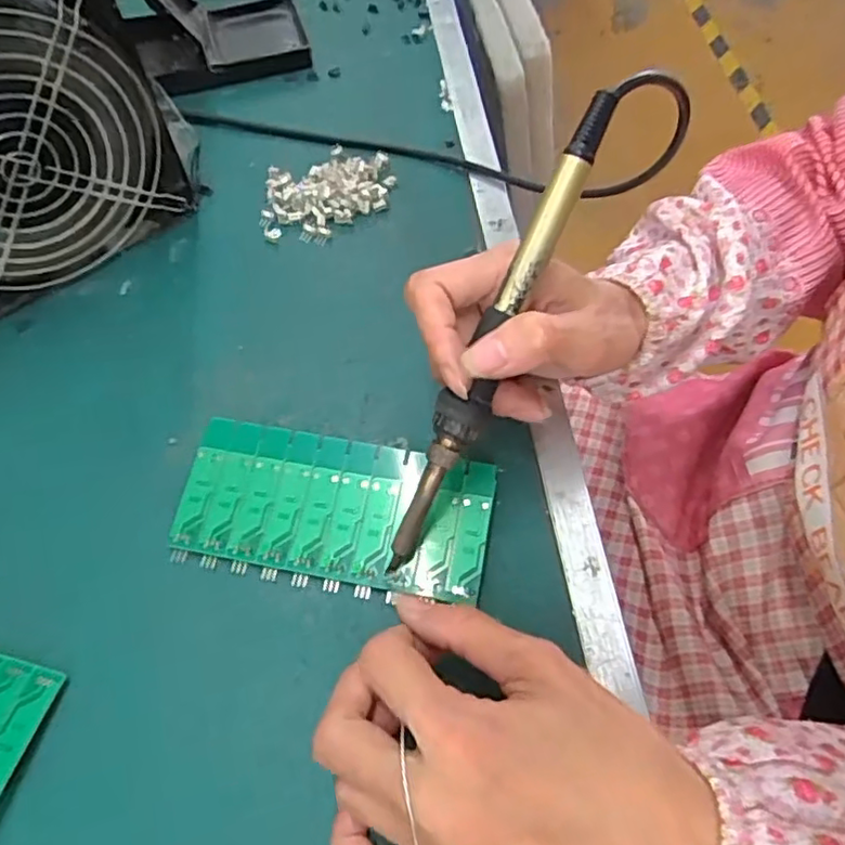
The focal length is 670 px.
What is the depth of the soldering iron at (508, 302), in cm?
26.5
